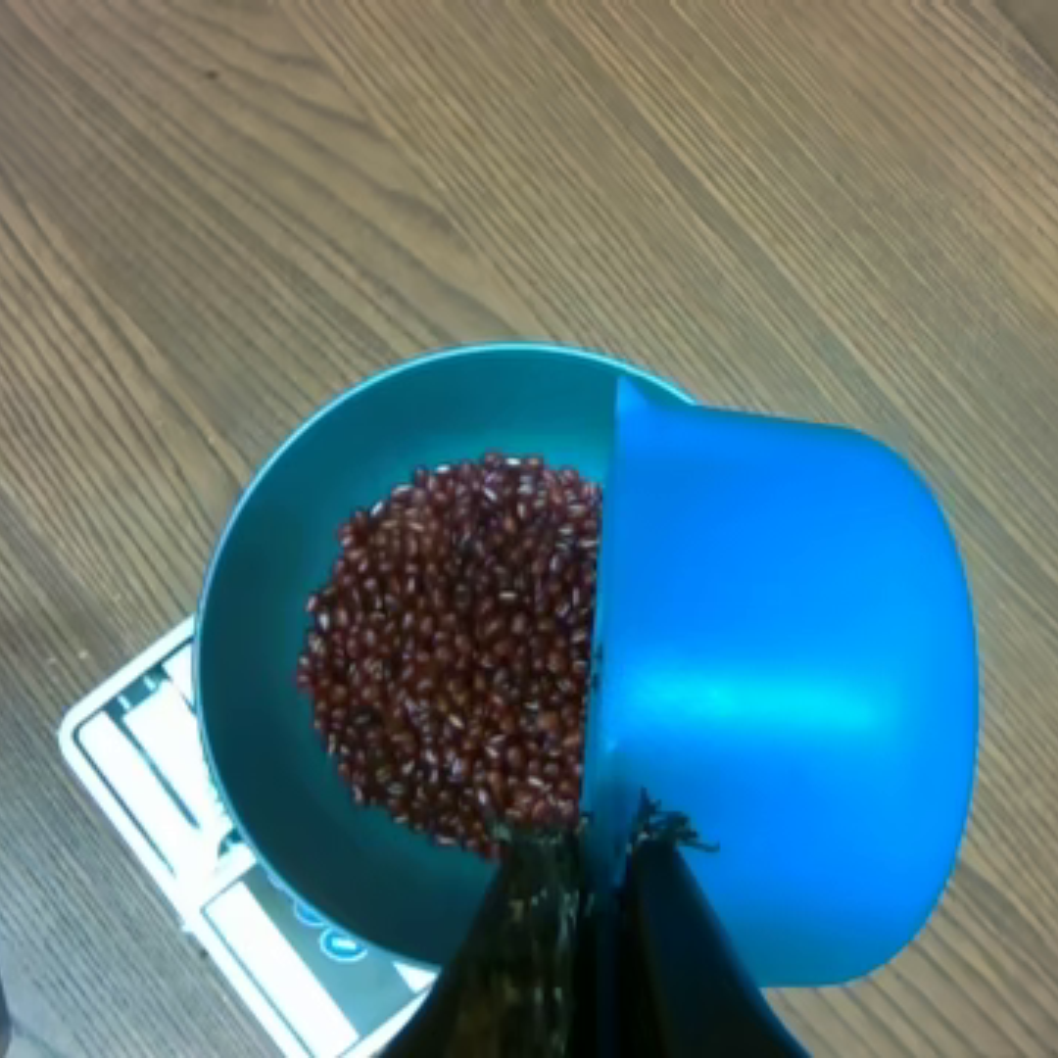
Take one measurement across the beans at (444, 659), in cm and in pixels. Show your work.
Real size ~ 11.8 cm
Endpoints: (427, 836), (465, 461)
Size in pixels = sqrt((465 - 427)**2 + (836 - 461)**2) = 377 px
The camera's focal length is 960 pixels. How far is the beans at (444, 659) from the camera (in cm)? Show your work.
Depth = focal length * real size / size in pixels = 960 * 11.8 / 377 = 30.0 cm
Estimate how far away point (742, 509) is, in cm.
10.5
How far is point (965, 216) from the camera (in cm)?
40.0
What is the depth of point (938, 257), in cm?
39.6
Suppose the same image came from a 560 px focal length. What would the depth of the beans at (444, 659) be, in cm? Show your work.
Depth = focal length * real size / size in pixels = 560 * 11.8 / 377 = 17.5 cm
